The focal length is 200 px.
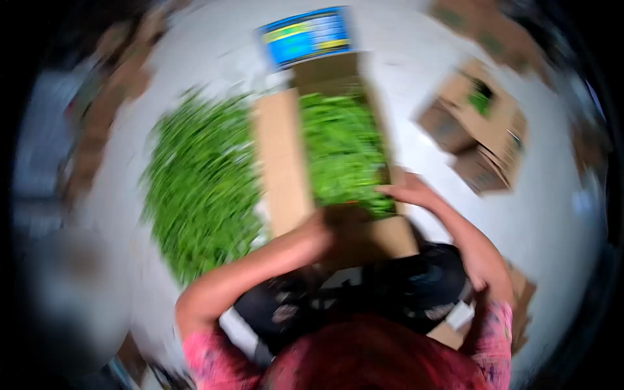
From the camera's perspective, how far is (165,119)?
0.828 meters

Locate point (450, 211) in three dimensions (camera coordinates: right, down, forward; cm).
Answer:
(24.3, 2.7, 31.0)

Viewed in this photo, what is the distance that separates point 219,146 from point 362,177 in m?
0.609

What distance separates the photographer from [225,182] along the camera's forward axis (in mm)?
705

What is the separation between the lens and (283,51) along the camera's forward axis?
43.2 centimetres

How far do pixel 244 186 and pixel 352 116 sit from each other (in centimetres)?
48.0

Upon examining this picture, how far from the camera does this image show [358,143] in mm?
460

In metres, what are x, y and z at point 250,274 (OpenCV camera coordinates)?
(-0.093, 0.106, 0.250)

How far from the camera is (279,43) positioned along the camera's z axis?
1.365 feet

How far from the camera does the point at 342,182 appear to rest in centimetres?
45.5

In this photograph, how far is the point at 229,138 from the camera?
30.31 inches

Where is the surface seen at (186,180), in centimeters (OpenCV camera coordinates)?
(-53.2, -6.6, 68.3)

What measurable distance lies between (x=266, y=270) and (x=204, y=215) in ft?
1.868

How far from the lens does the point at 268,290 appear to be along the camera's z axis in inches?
13.01

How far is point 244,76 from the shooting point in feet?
2.666

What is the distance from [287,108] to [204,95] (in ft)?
2.385
